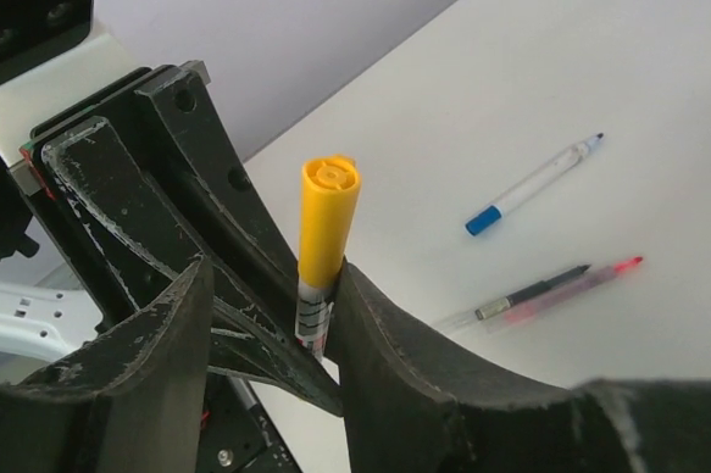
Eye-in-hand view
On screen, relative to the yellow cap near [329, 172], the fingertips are lower.
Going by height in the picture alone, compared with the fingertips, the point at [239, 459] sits lower.
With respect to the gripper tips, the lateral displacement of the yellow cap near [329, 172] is 1.2 centimeters right.
